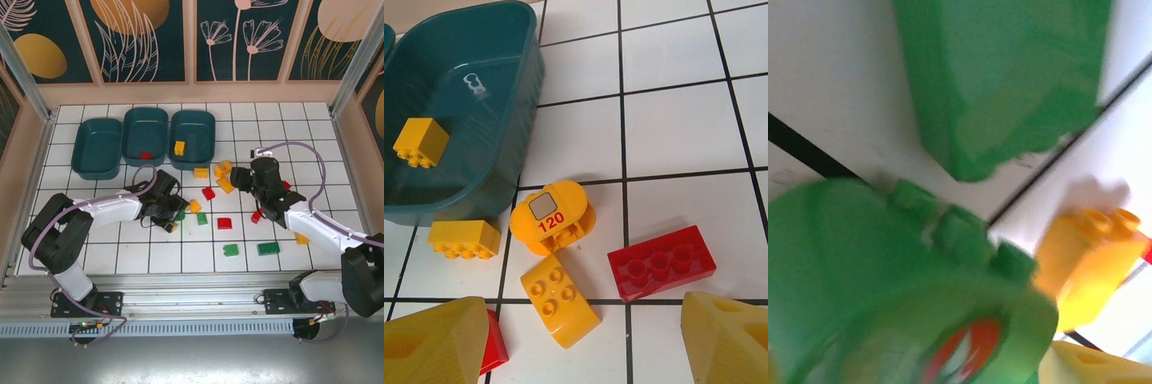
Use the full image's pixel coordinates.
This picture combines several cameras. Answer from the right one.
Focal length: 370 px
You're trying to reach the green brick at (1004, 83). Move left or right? Right
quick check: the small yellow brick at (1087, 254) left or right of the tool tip Right
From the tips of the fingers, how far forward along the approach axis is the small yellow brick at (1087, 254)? 19 mm
